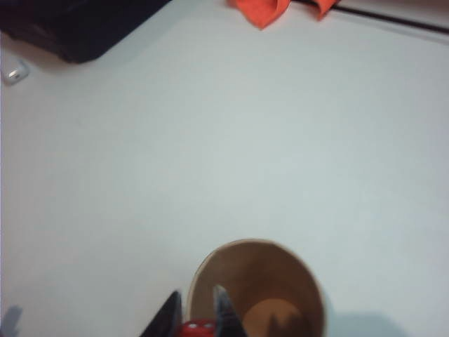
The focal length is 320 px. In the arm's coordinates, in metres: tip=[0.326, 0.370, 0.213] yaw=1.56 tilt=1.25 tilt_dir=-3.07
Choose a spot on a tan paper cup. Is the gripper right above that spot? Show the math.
Tan paper cup: at (258, 291)
Spot straight below the gripper: below the picture
Offset right in the picture: about -0.006 m
Offset up in the picture: about 0.049 m
Picture right, in the arm's axes = (cos(yaw), sin(yaw)) = (cos(1.56), sin(1.56)) = (0.011, 1.000)
Picture up, in the arm's axes = (-sin(yaw), cos(yaw)) = (-1.000, 0.011)
Move = offset right * picture right + offset up * picture up = -0.006 * (0.011, 1.000) + 0.049 * (-1.000, 0.011) = (-0.049, -0.005) m
Goal = tip + move = (0.326, 0.370) + (-0.049, -0.005) = (0.277, 0.365) m
Length of the move = sqrt((-0.049)^2 + (-0.005)^2) = 0.049 m
Lined up (within 0.02 m)? 0.049 >= 0.02, so no
